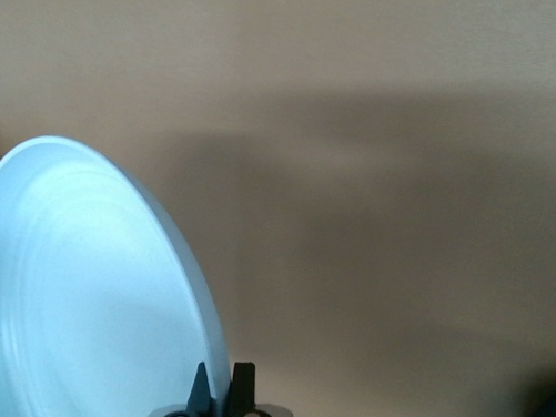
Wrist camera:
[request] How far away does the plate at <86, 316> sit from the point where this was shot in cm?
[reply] Estimated at 21.2 centimeters.
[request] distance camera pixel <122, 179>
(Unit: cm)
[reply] Close to 15.3 centimeters.
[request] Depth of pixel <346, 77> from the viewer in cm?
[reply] Pixel <346, 77> sits about 29.9 centimeters away.
